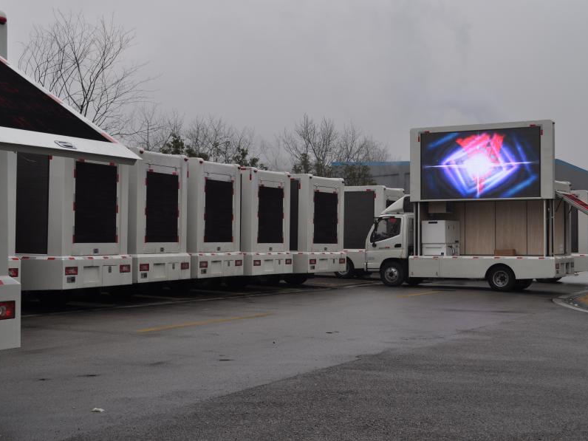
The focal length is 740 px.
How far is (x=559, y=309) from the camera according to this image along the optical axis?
1629 centimetres

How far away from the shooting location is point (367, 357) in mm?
9216

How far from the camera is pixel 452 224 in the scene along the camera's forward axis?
73.2 feet

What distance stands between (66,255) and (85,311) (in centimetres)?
133

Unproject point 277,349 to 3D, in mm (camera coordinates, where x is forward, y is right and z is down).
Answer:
(9949, -222, 1716)

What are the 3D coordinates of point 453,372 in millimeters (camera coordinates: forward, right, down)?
(8212, 1760, 1682)

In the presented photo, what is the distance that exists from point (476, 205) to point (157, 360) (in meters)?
15.6

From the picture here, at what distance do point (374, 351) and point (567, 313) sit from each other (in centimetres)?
712

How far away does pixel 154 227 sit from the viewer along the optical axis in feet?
55.0

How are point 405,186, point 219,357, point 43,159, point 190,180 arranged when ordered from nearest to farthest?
point 219,357
point 43,159
point 190,180
point 405,186

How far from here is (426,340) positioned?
10.8 meters

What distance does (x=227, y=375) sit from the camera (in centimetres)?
799

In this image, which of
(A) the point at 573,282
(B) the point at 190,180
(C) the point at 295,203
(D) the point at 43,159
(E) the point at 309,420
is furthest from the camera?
(A) the point at 573,282

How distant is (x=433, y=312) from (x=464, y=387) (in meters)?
7.99

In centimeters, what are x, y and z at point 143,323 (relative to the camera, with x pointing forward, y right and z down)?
(1293, -260, 178)

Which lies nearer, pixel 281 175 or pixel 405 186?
pixel 281 175

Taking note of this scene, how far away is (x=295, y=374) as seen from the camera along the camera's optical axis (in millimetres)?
8032

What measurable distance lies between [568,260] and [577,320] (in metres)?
8.47

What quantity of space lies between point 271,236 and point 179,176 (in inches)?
163

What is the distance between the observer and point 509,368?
8.49 m

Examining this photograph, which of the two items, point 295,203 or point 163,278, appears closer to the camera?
point 163,278

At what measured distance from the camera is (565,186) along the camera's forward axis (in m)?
23.4

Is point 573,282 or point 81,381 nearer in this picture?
point 81,381
